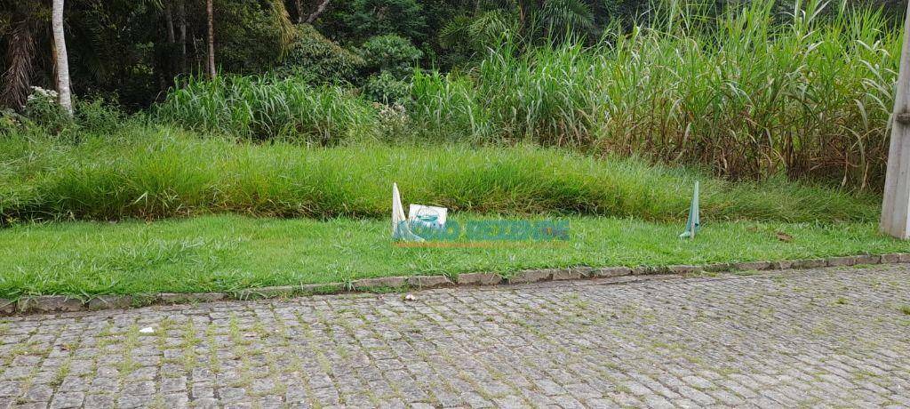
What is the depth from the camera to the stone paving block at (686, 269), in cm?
531.2
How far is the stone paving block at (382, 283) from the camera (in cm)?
455.5
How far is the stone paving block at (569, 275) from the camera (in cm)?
498.0
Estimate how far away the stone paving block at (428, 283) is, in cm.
465.6
